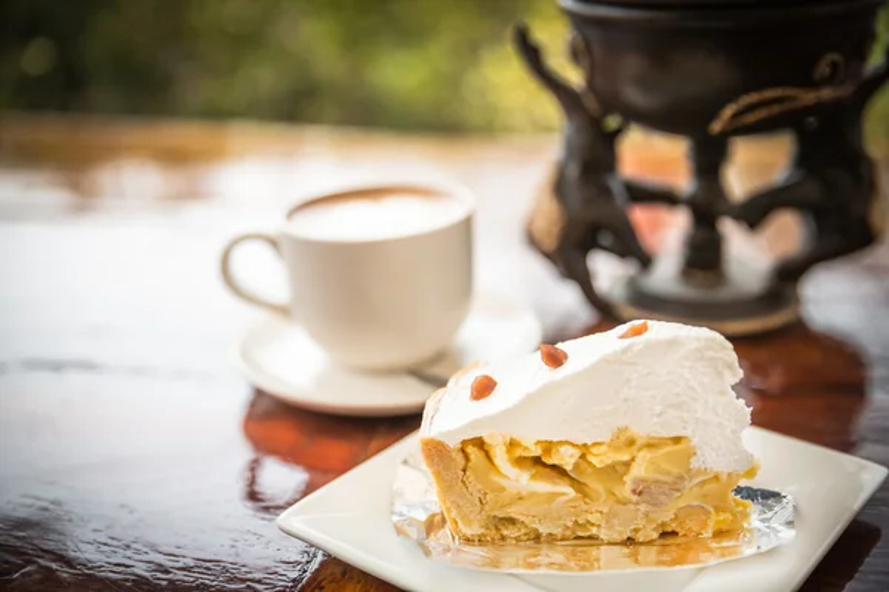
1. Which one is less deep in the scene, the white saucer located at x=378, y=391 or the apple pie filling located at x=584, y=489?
The apple pie filling, it seems.
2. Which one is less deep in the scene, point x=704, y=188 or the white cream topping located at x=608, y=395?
The white cream topping located at x=608, y=395, it seems.
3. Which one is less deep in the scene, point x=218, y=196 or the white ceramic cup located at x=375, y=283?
The white ceramic cup located at x=375, y=283, it seems.
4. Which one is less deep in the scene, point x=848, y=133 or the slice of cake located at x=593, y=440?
The slice of cake located at x=593, y=440, it seems.
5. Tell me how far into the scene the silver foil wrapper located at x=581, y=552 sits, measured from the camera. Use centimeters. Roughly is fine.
That's 62 cm.
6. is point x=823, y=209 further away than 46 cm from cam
Yes
